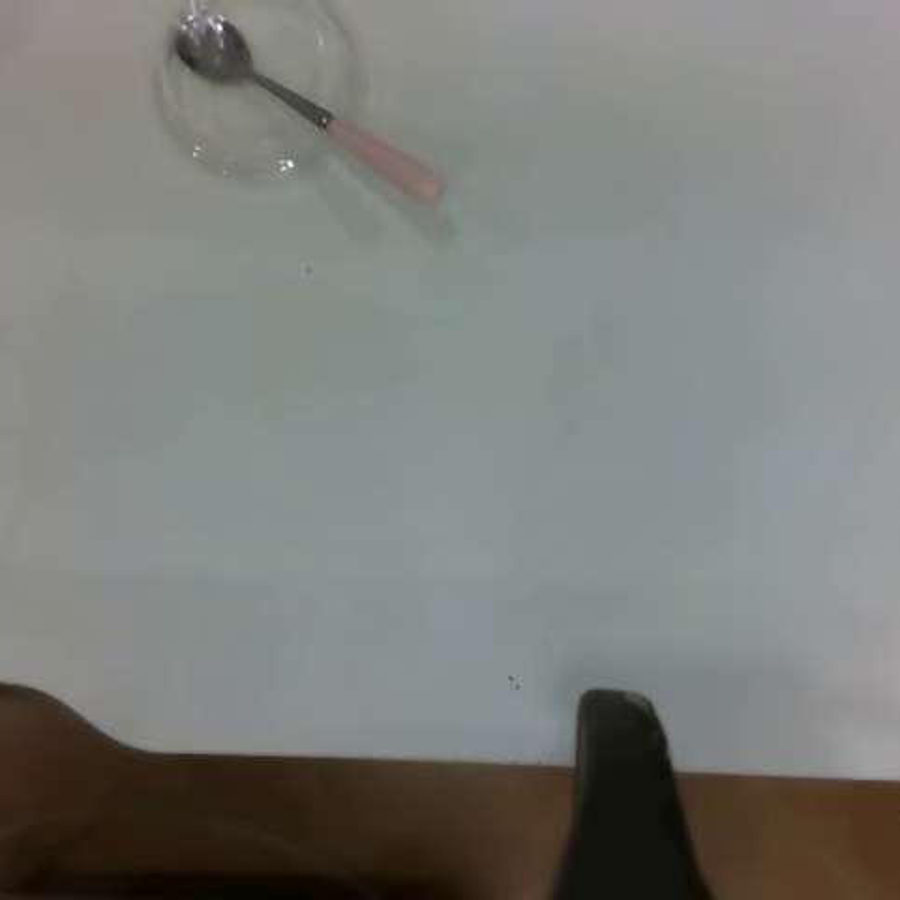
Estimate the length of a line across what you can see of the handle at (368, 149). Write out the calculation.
Actual span ≈ 5.6 cm
Opposite edges: (328, 124), (441, 194)
Span in the image = √((441 - 328)² + (194 - 124)²) = 133 px
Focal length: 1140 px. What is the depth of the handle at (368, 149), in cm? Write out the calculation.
Depth = focal length · actual span / span in the image = 1140 · 5.6 / 133 = 48.0 cm
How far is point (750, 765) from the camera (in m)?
0.434
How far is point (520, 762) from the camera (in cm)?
43.8
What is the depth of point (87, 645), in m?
0.452
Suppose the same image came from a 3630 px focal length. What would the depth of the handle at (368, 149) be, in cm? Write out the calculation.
Depth = focal length · actual span / span in the image = 3630 · 5.6 / 133 = 152.8 cm
